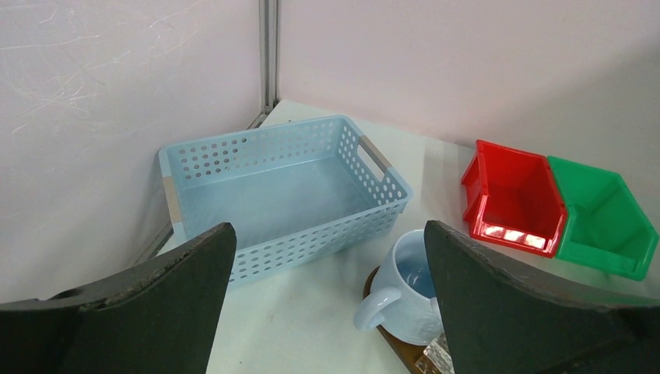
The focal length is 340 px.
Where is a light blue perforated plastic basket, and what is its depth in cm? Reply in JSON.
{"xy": [278, 179], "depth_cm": 55.9}
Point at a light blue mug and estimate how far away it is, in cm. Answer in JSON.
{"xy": [399, 307], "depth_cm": 33.2}
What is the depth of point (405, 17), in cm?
59.4
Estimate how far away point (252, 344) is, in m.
0.369
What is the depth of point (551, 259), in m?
0.512
